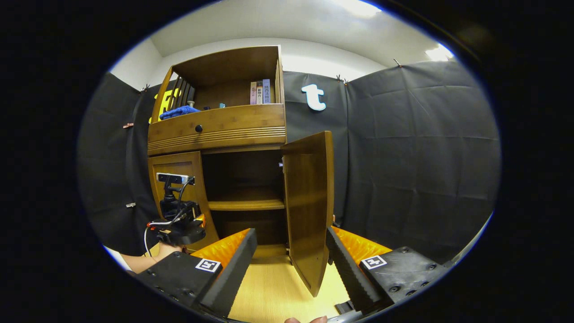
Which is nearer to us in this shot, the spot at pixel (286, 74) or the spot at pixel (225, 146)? the spot at pixel (225, 146)
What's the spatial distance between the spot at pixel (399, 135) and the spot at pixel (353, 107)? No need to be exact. around 53 cm
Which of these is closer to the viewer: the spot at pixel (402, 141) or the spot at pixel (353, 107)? the spot at pixel (402, 141)
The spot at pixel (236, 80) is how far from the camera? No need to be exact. around 73 cm
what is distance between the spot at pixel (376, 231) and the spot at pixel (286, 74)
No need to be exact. around 163 cm
